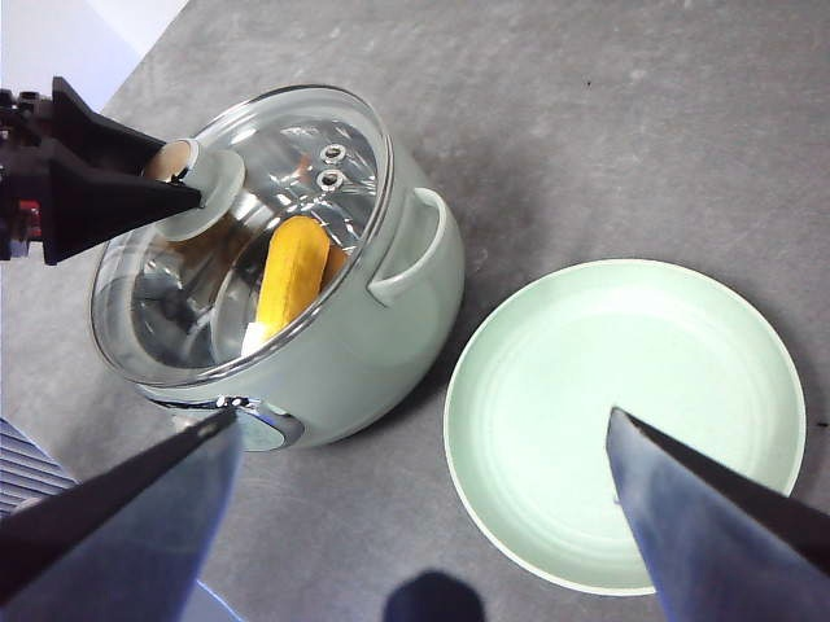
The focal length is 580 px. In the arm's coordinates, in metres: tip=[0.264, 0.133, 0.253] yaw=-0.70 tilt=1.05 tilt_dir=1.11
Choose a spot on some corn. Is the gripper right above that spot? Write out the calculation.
Corn: pixel (292, 272)
Spot straight below the gripper: (592, 608)
Gap right in the picture: about -0.164 m
Gap up in the picture: about 0.210 m
Picture right, in the arm's axes = (cos(yaw), sin(yaw)) = (cos(-0.70), sin(-0.70)) = (0.765, -0.644)
Picture up, in the arm's axes = (-sin(yaw), cos(yaw)) = (0.644, 0.765)
Move = gap right * picture right + gap up * picture up = -0.164 * (0.765, -0.644) + 0.210 * (0.644, 0.765) = (0.010, 0.266) m
Goal = tip + move = (0.264, 0.133) + (0.010, 0.266) = (0.274, 0.399) m
Length of the move = sqrt(0.010^2 + 0.266^2) = 0.266 m
Lined up (within 0.02 m)? 0.266 >= 0.02, so no
